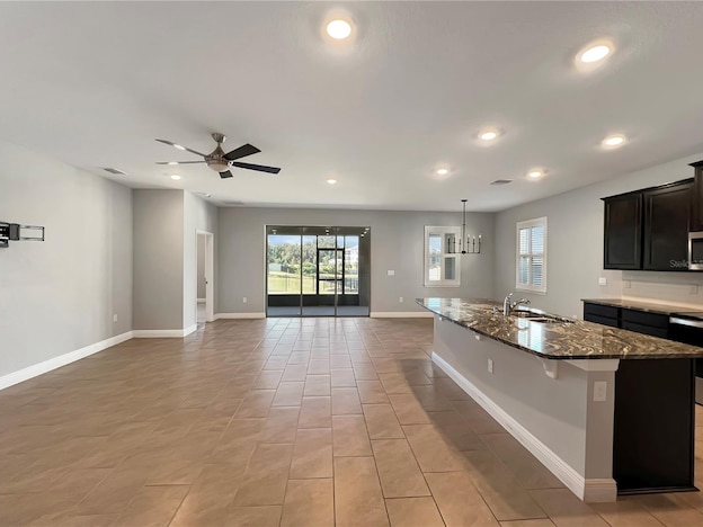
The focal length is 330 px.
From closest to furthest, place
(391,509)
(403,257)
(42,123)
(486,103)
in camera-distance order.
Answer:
(391,509)
(486,103)
(42,123)
(403,257)

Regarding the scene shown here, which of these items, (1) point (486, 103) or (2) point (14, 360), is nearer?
(1) point (486, 103)

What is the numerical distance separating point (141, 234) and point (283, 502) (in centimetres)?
562

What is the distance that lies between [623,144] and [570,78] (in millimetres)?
1903

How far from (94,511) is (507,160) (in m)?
4.88

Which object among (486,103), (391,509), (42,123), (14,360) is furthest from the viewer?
(14,360)

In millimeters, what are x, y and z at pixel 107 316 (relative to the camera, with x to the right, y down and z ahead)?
(-3947, 864, 5381)

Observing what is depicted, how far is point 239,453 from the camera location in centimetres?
245

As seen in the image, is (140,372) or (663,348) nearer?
(663,348)

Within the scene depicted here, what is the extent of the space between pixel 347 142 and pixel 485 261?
6.43 m

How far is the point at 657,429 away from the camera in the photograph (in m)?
2.04

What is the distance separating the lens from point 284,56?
205cm

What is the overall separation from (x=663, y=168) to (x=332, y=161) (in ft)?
13.9

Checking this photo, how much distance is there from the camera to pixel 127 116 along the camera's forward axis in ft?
9.56

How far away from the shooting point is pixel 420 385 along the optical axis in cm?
377

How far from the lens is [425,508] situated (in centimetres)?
189

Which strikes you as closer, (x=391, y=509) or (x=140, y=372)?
(x=391, y=509)

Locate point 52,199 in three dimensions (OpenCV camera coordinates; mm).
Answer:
(-3786, -808, 4208)

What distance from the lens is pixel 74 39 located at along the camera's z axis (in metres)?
1.91

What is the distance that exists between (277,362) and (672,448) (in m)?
4.00

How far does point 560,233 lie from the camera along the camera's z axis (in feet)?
20.2

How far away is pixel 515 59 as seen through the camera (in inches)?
81.2

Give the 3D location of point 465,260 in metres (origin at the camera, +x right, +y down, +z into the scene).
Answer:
(3.00, -0.08, 8.69)
